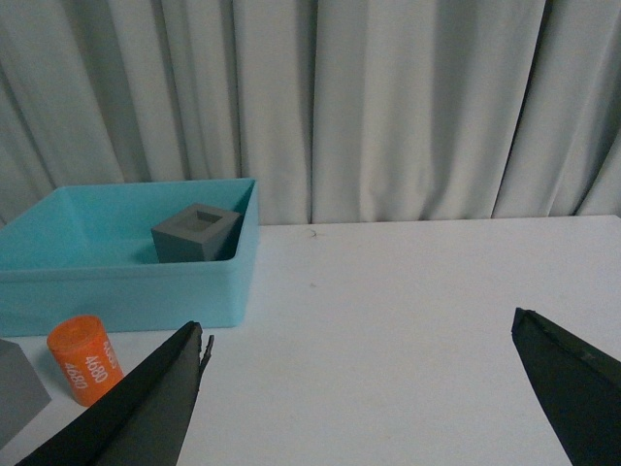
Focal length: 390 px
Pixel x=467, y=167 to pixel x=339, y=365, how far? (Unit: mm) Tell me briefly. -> The distance from pixel x=467, y=167 to pixel x=339, y=365 is 399 millimetres.
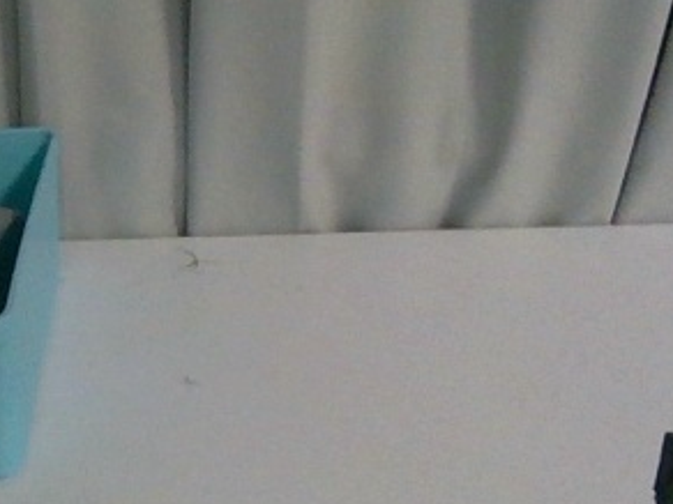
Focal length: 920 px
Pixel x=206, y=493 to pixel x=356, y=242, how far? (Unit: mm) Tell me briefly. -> The distance from pixel x=206, y=493 to pixel x=356, y=242 is 279 millimetres.
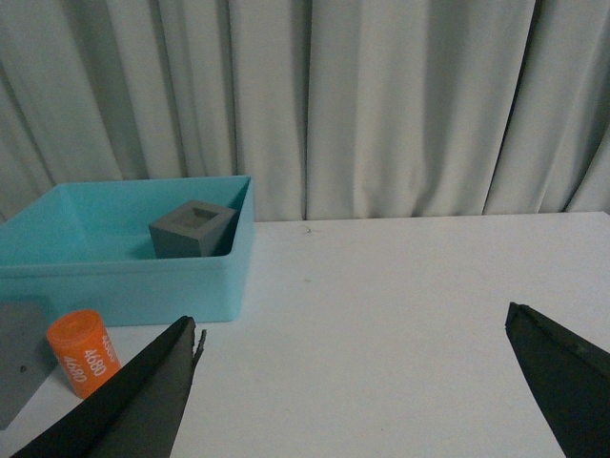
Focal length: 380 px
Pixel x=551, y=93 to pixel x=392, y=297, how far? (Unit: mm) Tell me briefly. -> The distance from pixel x=551, y=93 to pixel x=392, y=297 is 386 millimetres.
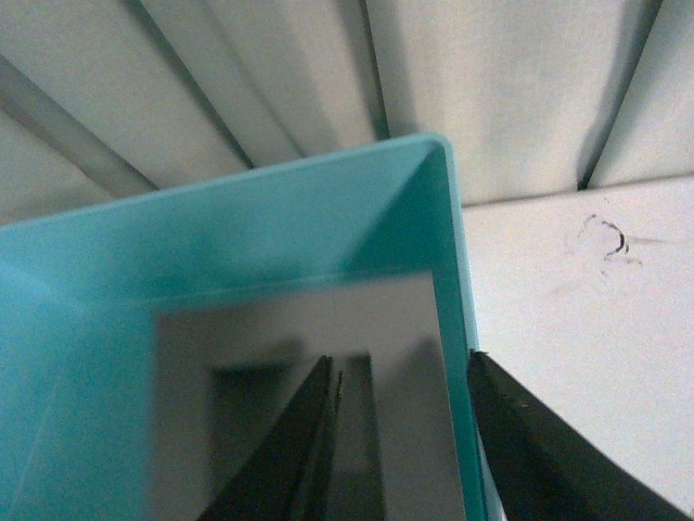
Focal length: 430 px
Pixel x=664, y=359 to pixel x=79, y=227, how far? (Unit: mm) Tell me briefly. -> The distance from pixel x=664, y=359 to pixel x=79, y=227 is 338 millimetres.
